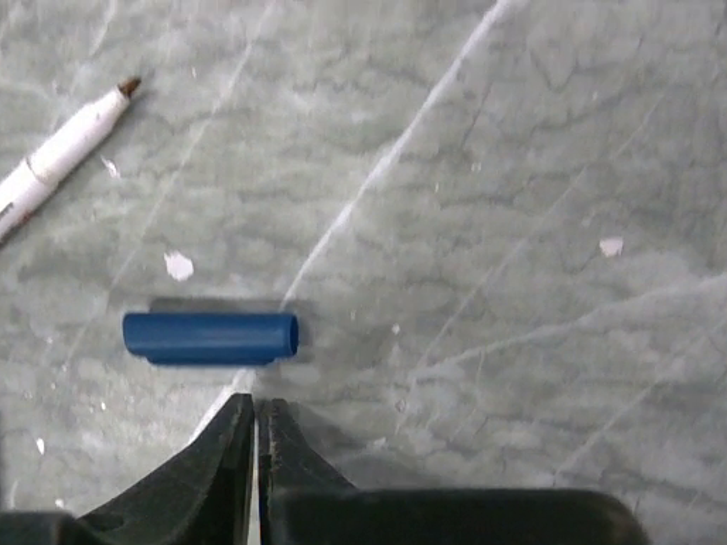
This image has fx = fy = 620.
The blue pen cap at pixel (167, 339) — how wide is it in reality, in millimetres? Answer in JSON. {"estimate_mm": 12}
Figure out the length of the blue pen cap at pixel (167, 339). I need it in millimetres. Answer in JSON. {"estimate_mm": 42}
